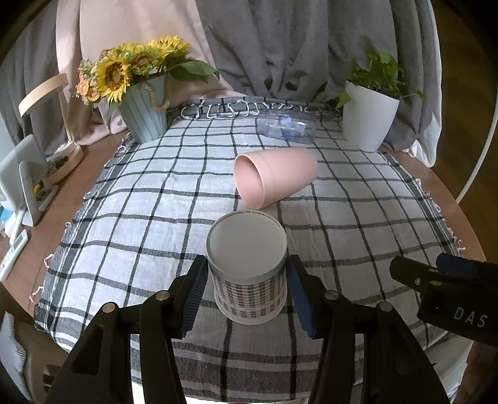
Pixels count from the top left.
direction to move the white plant pot at 370,111 to reach the pink cup at 268,176, left or right: left
the depth move for the checked cloth at 137,232 to reach the patterned cup at 246,246, relative to the camera, is closer
Taking the white plant pot at 370,111 as reference, the patterned cup at 246,246 appears on the left side in the photo.
The side of the image the checked cloth at 137,232 must move toward to reach the patterned cup at 246,246 is the right.
